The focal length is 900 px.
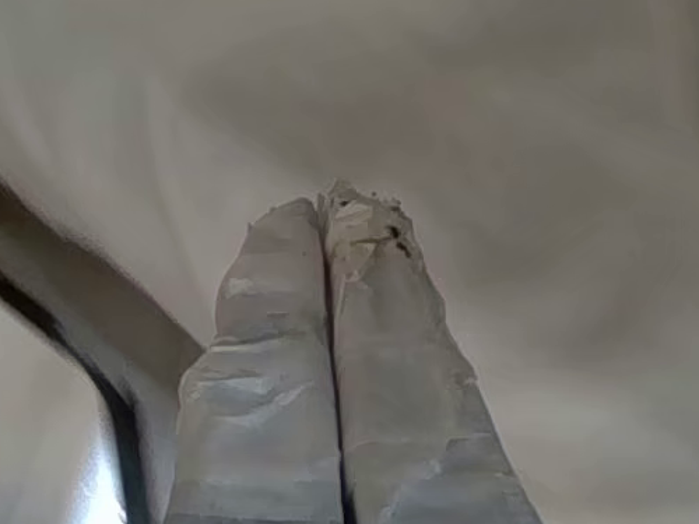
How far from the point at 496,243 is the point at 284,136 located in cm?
5.6

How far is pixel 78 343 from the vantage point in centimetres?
42.7

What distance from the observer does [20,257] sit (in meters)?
0.44

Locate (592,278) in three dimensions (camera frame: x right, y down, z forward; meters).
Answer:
(0.053, 0.004, 0.209)

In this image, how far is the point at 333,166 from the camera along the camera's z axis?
0.22 m

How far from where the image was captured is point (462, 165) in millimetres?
215

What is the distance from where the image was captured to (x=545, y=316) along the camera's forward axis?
212 millimetres

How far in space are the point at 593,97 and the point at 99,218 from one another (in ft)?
0.46

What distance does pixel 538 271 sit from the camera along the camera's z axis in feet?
0.69

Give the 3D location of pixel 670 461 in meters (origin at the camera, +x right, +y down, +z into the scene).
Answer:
(0.071, 0.045, 0.212)

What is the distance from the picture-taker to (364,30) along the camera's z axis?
0.22 meters

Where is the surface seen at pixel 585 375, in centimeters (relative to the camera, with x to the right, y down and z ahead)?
(5.3, 2.6, 21.2)

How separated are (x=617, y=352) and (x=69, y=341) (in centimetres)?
29.2

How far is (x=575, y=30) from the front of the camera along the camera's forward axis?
0.22 metres

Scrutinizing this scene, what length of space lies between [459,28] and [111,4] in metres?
0.08

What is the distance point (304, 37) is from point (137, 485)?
27.5cm

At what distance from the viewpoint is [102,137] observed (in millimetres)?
237
